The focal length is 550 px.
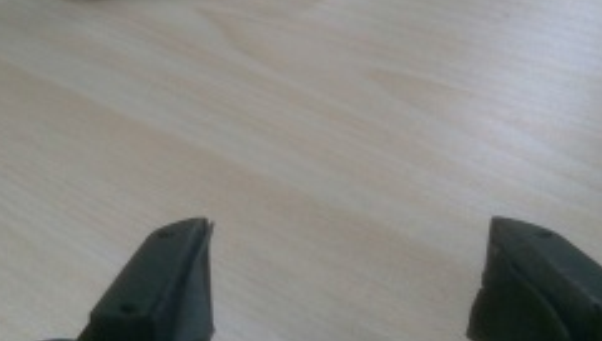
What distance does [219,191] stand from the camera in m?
0.164

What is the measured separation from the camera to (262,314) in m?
0.133

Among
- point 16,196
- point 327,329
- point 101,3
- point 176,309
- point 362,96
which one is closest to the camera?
point 176,309

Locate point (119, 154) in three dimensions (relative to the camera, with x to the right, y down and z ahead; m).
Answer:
(-0.059, -0.005, 0.177)

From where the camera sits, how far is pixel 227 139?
0.593 feet

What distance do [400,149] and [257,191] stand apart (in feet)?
0.157

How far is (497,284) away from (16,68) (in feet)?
0.649

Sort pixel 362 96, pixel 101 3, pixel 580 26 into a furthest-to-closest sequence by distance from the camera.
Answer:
pixel 101 3 → pixel 580 26 → pixel 362 96

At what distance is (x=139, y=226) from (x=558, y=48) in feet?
0.551

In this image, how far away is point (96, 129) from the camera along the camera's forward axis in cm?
18.7

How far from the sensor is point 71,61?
216 mm

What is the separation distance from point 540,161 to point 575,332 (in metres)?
0.109

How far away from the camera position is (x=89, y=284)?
14.1 cm

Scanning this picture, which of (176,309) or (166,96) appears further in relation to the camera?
(166,96)

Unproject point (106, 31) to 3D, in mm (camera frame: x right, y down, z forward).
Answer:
(-81, -57, 232)

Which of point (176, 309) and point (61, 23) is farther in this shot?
point (61, 23)

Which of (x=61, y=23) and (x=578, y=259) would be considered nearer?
(x=578, y=259)

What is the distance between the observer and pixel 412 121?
184 mm

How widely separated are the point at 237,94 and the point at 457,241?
0.312 ft

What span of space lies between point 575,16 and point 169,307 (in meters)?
0.221

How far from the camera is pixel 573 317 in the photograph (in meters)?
0.071

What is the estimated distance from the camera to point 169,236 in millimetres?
90

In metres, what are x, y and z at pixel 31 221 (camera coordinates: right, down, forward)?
(-0.079, 0.015, 0.157)
